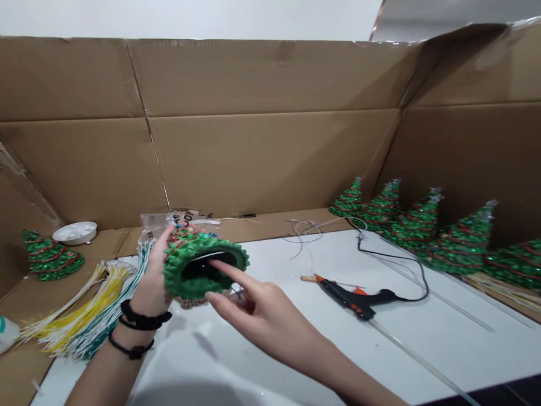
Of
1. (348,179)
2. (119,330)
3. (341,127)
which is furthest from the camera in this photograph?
(348,179)

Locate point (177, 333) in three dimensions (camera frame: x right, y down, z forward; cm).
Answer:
(-16.5, 31.3, 30.6)

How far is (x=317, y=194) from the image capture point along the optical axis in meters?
0.814

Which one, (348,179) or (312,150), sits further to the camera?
(348,179)

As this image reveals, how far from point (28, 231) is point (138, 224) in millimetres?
300

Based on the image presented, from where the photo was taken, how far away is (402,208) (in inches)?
32.63

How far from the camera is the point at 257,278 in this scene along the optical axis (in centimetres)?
46.4

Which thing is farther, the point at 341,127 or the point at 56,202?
the point at 341,127

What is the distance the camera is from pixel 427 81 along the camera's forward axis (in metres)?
0.645

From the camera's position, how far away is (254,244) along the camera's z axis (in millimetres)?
579

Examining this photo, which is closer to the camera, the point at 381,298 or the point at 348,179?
the point at 381,298

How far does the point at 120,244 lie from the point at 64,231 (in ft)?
0.569

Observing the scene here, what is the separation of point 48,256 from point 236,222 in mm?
529

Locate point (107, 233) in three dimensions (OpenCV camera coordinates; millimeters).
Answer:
(-536, 136, 512)

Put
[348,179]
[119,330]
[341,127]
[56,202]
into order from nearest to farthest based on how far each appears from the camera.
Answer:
[119,330] < [56,202] < [341,127] < [348,179]

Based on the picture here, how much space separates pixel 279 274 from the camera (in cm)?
48.4

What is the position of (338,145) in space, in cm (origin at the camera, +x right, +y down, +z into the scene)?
(20.8, -25.1, 72.4)

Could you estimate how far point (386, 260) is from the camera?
0.600 meters

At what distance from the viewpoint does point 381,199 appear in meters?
0.695

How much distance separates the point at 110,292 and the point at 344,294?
0.490m

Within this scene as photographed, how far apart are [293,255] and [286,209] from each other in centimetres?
28.8

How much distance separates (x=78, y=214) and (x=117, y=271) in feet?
1.036

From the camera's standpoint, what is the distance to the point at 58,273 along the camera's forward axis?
330 millimetres
